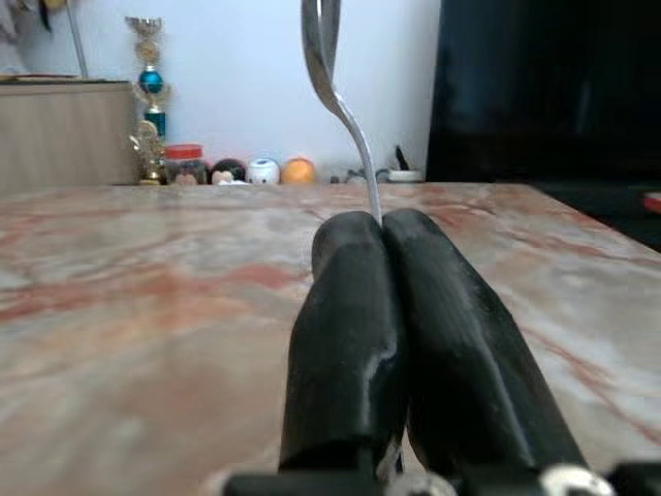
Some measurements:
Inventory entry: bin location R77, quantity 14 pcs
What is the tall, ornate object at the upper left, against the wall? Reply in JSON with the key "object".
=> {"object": "gold and blue trophy"}
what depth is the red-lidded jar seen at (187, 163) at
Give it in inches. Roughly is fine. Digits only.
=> 43
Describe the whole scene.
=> Two black gripper fingers hold a shiny metal utensil upright over a marbled table in red, white and grey tones. Behind the table, a gold and blue trophy, a jar with a red lid and some small round objects stand near a pale wall. A large black screen is on the right.
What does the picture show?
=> A gripper with black fingers is holding a metal utensil above a marble-patterned table in a room.
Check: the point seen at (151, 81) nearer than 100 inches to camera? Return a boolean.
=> True
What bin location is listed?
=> R77
